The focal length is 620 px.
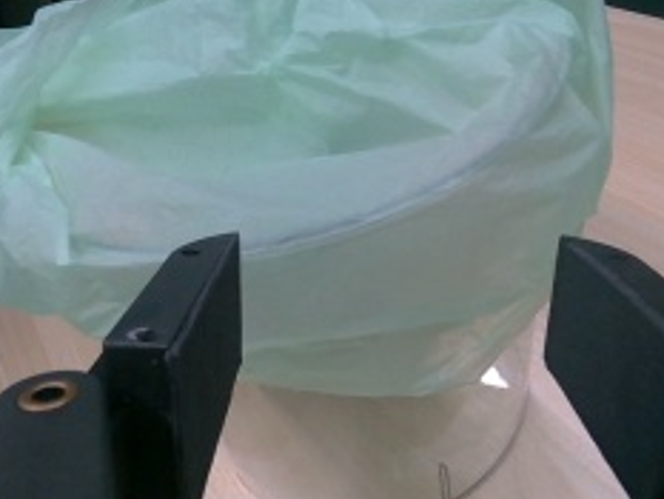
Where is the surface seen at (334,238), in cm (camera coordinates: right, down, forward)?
(0.1, -0.2, 11.4)

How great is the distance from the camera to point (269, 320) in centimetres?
13.0

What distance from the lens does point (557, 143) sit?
0.13 m

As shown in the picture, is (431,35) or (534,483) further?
(534,483)

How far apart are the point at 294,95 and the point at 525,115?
0.06m

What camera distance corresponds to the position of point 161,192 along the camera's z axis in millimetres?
140

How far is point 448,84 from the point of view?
0.491ft

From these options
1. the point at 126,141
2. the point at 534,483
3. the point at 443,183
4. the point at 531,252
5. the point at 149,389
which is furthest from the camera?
the point at 534,483

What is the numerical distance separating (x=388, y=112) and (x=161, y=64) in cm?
6.2

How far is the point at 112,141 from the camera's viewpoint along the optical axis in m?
0.17

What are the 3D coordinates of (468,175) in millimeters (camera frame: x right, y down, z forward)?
(26, -14, 119)

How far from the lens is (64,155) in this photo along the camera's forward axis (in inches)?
6.47

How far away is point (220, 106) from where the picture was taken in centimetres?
16.2

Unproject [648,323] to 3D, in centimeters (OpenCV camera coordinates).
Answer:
(3.8, 0.9, 7.4)

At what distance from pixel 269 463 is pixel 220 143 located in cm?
15.4

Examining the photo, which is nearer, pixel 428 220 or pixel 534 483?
pixel 428 220

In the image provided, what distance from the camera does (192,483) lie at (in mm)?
74

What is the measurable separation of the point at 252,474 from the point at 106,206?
16.1 centimetres

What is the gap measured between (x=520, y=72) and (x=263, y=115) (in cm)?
6.5

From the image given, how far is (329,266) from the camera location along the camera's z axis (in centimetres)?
11.9

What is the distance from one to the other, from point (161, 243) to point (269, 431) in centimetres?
16.5

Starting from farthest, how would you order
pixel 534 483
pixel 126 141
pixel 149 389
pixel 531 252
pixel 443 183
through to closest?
pixel 534 483 > pixel 126 141 > pixel 531 252 > pixel 443 183 > pixel 149 389

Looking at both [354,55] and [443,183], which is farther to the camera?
[354,55]
